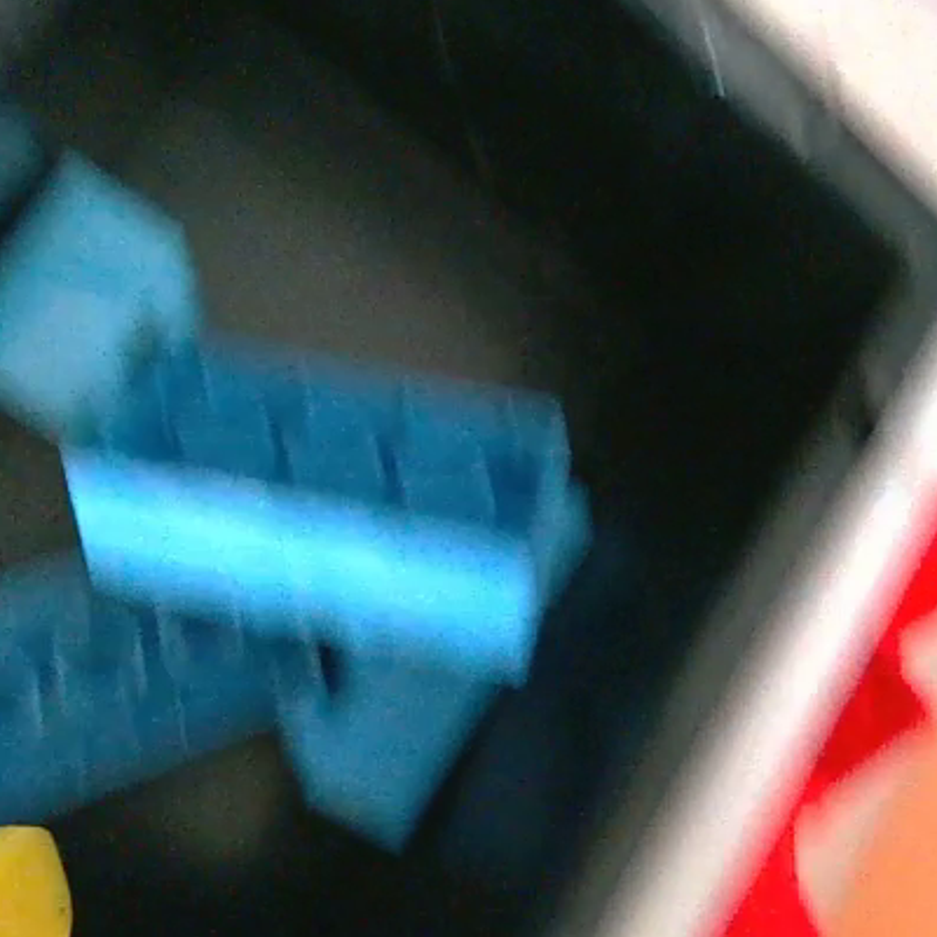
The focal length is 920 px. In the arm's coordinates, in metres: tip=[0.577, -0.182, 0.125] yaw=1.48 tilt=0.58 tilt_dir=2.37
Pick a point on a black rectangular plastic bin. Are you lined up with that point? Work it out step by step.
Black rectangular plastic bin: at (802, 221)
Going straight down, the gripper lands at: (350, 726)
Gap right in the picture ~ 0.058 m
Gap up in the picture ~ 0.080 m
Picture right, in the arm's axes = (cos(yaw), sin(yaw)) = (cos(1.48), sin(1.48)) = (0.091, 0.996)
Picture up, in the arm's axes = (-sin(yaw), cos(yaw)) = (-0.996, 0.091)
Move = gap right * picture right + gap up * picture up = 0.058 * (0.091, 0.996) + 0.080 * (-0.996, 0.091) = (-0.074, 0.065) m
Target = tip + move = (0.577, -0.182) + (-0.074, 0.065) = (0.503, -0.117) m
Distance to move = sqrt((-0.074)**2 + 0.065**2) = 0.098 m
Lined up (within 0.02 m)? 0.098 >= 0.02, so no
